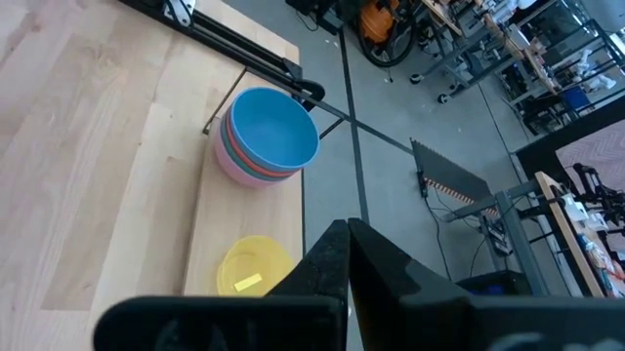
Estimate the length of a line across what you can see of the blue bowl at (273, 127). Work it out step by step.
Physical span ≈ 14.7 cm
Opposite edges: (242, 92), (304, 166)
Apparent span = √((304 - 242)² + (166 - 92)²) = 97 px
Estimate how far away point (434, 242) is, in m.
2.478
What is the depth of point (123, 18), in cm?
59.8
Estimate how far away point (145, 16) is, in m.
0.634
